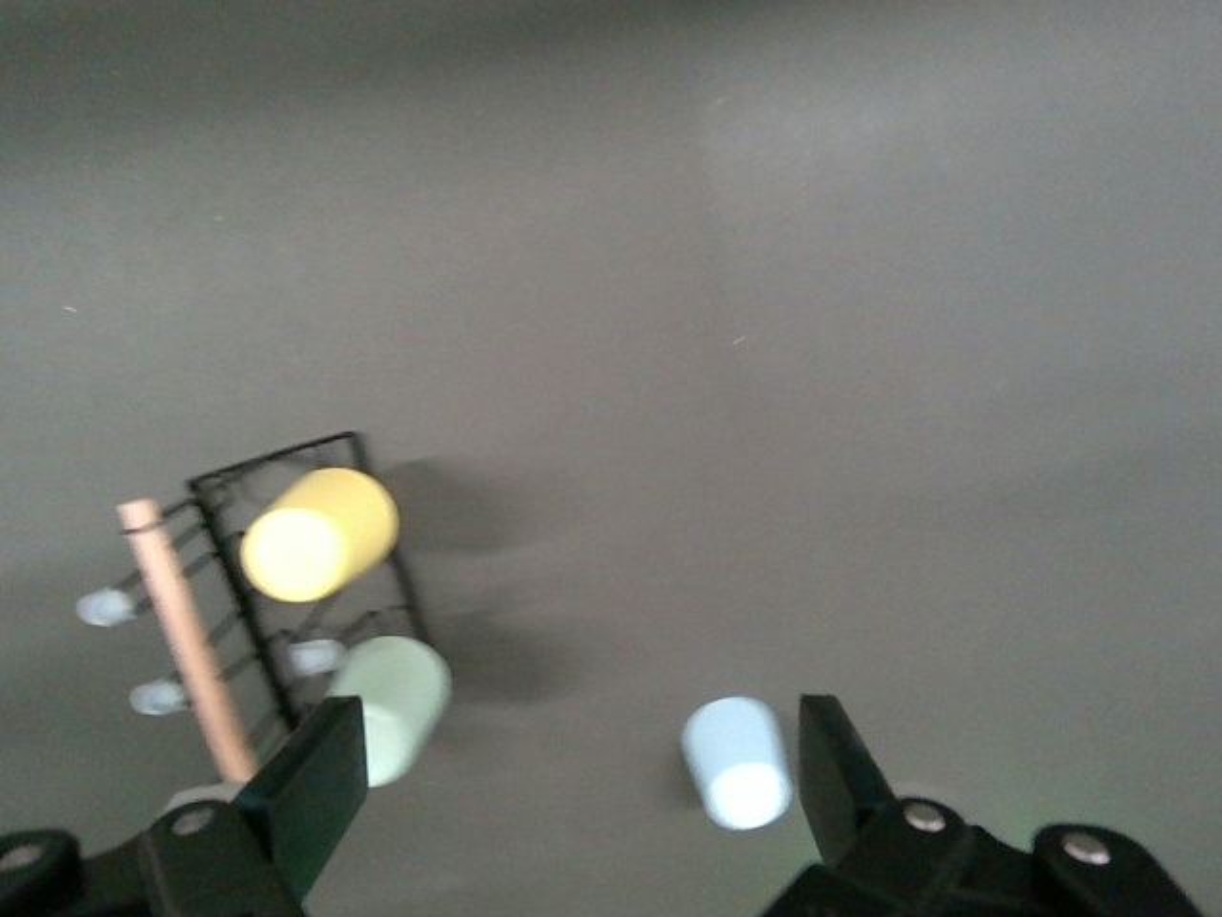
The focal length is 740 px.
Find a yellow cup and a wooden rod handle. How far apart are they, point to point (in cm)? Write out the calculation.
Yellow cup: at (329, 530), depth ≈ 43.1 cm
Wooden rod handle: at (155, 553), depth ≈ 40.2 cm
Offset across the image ≈ 8.6 cm
Depth offset = 43.1 − 40.2 = 2.9 cm
Total distance = √(offset across the image² + depth offset²) = √(8.6² + 2.9²) = 9.1 cm
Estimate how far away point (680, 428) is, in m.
0.579
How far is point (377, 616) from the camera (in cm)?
59.9
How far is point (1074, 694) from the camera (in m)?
0.654
